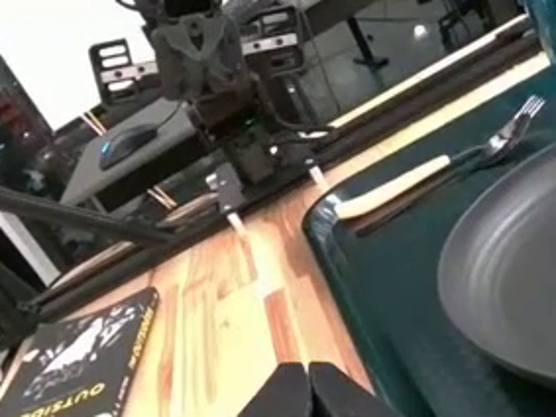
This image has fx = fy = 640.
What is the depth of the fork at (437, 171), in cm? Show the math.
Physical size ≈ 17.5 cm
Edges: (352, 219), (531, 120)
Size in pixels = √((531 - 352)² + (219 - 120)²) = 205 px
Distance = focal length · physical size / size in pixels = 640 · 17.5 / 205 = 54.6 cm
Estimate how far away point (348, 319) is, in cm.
42.9
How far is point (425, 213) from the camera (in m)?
0.529
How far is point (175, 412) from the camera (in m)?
0.468
